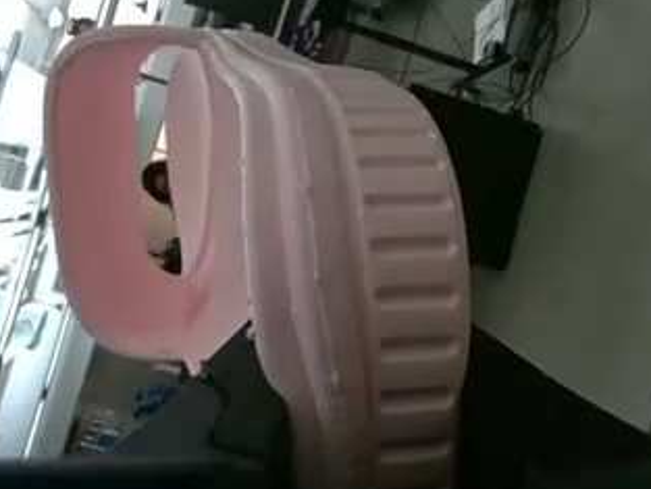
sensor-to-pixel x=573, y=223 distance (centimeters):
240.0
3D distance between pixel x=275, y=146 and pixel x=466, y=385 (centimeters):
3.4
distance from camera to pixel x=473, y=358 (centimeters):
8.0
Euclidean pixel x=535, y=3–pixel x=269, y=148 (centimeters):
322.8
pixel x=369, y=250 to pixel x=573, y=223 straight line (centimeters):
248.1
